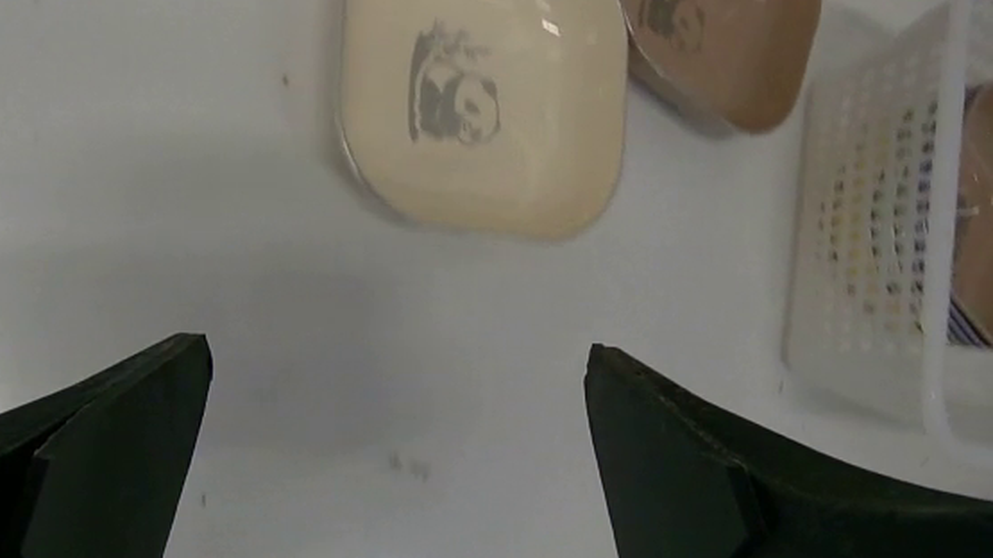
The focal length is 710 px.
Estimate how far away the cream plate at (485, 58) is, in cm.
33.4
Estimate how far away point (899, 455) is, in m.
0.49
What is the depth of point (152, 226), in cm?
26.2
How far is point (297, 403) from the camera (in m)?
0.29
